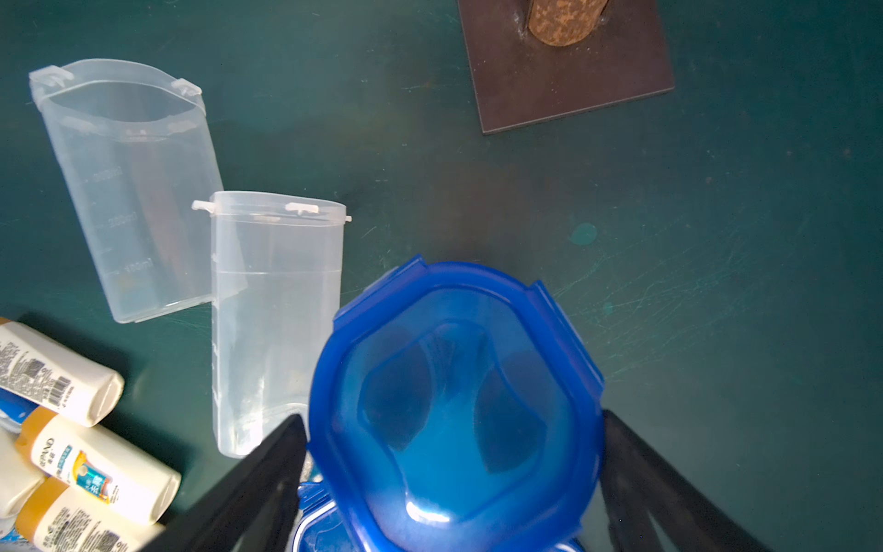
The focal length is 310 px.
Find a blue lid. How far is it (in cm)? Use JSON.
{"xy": [458, 426], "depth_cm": 9.7}
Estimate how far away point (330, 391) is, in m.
0.09
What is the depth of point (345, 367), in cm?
9.6
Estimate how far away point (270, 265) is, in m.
0.18
